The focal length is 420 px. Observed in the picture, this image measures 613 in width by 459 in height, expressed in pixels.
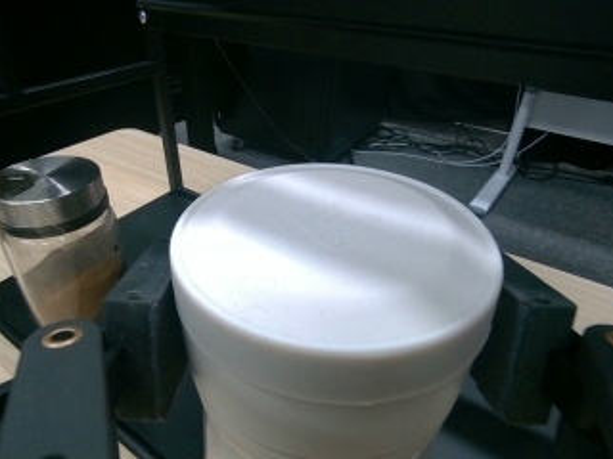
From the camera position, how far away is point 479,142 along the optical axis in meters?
1.749

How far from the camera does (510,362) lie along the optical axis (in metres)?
0.076

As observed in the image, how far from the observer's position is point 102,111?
0.980 meters

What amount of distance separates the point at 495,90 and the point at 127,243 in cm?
166.0

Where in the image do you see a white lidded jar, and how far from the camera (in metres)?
[336,295], 0.065 metres

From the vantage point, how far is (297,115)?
140.8 cm

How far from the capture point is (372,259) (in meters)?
0.073

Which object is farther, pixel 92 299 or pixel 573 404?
pixel 92 299

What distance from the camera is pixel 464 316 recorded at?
64 millimetres

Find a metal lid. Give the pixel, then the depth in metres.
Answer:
(50, 197), 0.216 metres

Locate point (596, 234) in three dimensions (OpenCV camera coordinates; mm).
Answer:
(926, 15, 1385)

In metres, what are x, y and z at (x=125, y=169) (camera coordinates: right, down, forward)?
(-0.235, -0.078, 0.526)

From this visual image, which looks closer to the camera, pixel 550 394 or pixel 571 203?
pixel 550 394

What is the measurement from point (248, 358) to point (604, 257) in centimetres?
151.9

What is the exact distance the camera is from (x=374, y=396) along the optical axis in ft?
0.201

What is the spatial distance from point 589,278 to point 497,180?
481 mm

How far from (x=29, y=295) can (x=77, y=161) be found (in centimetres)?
8.9

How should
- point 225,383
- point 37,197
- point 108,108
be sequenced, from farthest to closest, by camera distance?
point 108,108
point 37,197
point 225,383

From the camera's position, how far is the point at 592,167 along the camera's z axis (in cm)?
162.5
